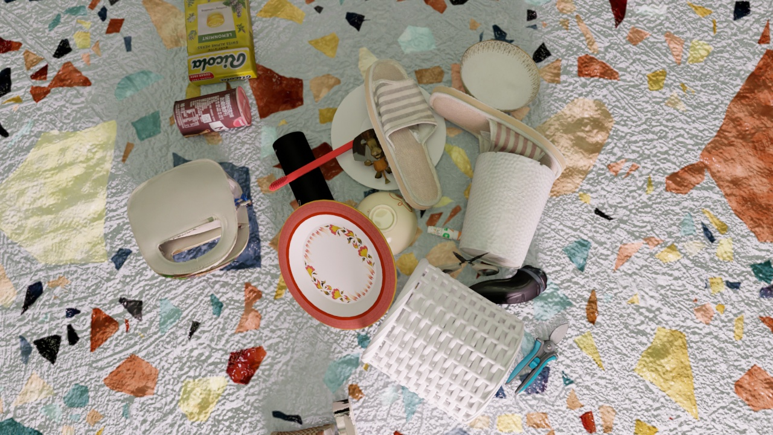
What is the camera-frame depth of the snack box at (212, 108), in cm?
100.1
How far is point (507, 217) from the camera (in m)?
0.849
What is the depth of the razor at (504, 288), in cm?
94.8
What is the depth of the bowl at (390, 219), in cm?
95.8
